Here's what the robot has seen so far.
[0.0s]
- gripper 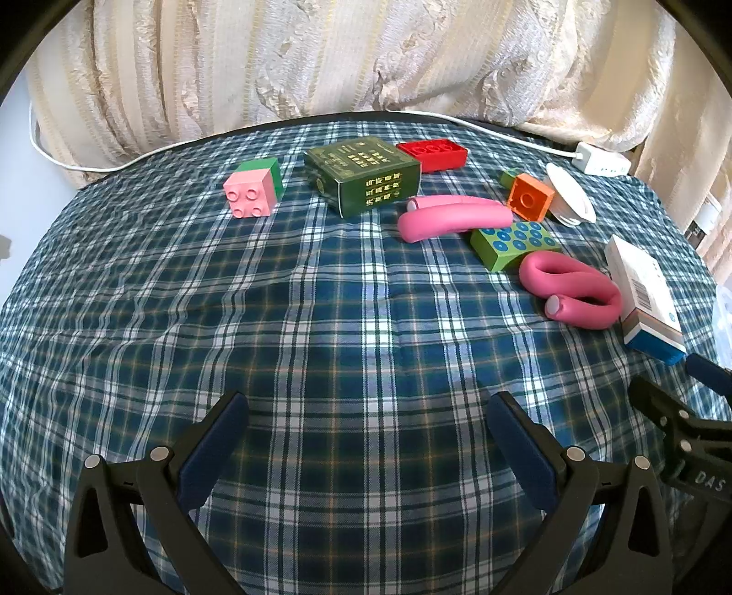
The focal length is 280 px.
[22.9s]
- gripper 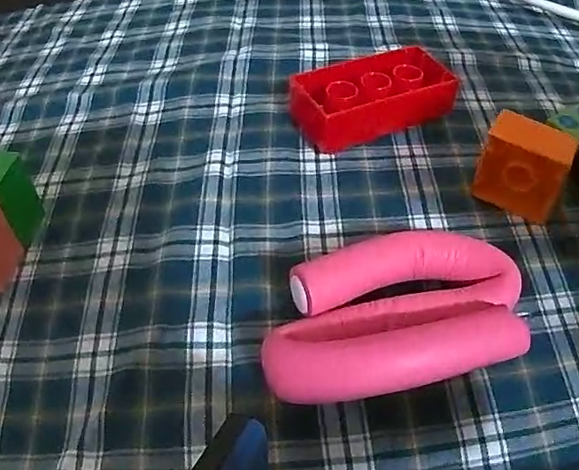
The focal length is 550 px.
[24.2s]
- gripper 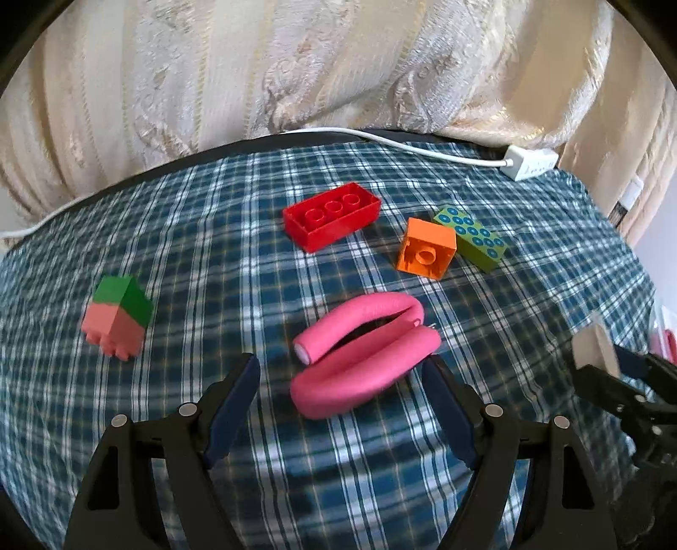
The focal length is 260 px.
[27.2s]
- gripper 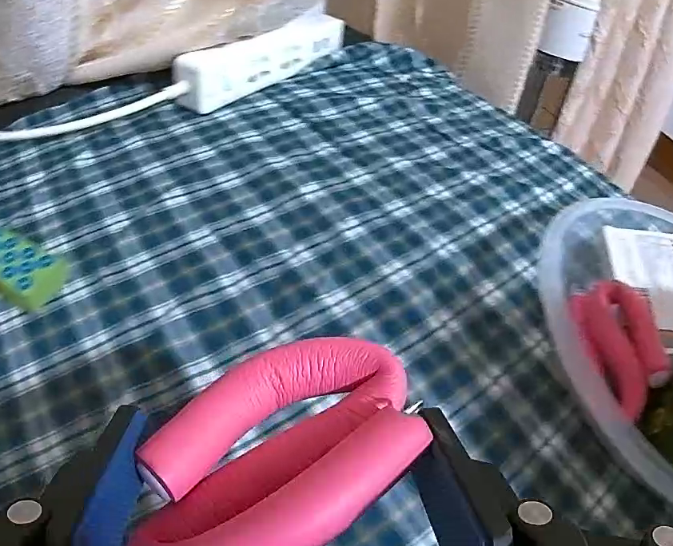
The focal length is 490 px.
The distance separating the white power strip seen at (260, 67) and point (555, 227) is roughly 263 mm.
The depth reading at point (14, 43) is 274 mm.
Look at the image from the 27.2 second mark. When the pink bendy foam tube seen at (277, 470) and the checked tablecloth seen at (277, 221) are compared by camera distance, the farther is the checked tablecloth.
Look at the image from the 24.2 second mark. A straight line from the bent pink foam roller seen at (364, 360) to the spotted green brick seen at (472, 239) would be 124 mm long.
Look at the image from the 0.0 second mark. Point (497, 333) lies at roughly 131 mm from the camera.
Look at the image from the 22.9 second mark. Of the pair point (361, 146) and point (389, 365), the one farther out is point (361, 146).
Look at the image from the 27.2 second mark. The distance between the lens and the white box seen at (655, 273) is 250 mm.
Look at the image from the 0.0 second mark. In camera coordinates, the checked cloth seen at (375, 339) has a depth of 128 mm.
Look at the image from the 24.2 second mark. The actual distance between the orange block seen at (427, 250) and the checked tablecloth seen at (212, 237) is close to 152 mm.
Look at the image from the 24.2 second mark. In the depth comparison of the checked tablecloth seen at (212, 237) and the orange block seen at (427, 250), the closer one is the orange block.
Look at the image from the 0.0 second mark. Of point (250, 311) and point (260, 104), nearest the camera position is point (250, 311).
